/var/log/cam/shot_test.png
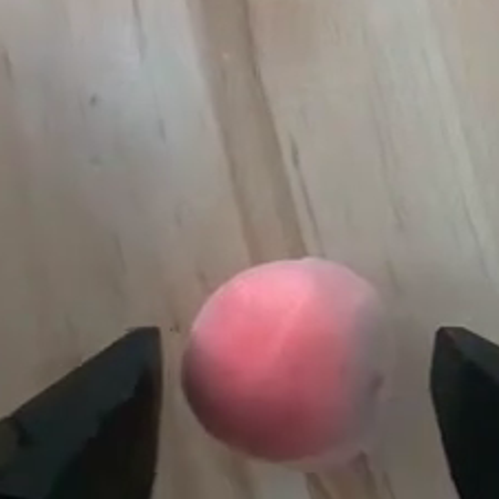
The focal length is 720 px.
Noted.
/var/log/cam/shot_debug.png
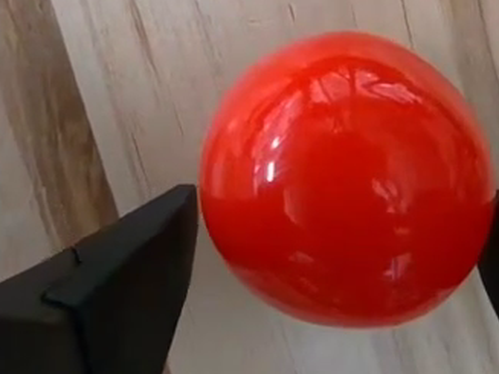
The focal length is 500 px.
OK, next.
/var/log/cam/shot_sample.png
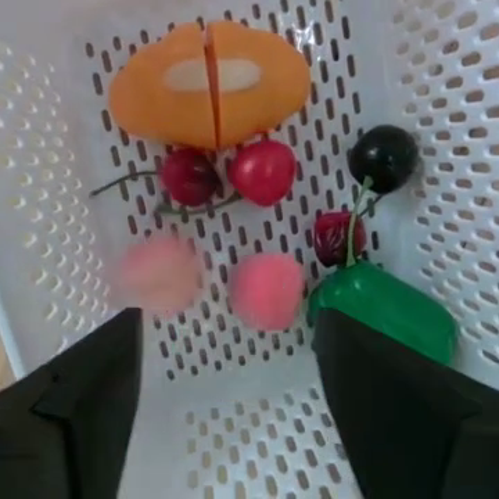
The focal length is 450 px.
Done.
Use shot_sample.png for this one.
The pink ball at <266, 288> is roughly 2.9 centimeters across.
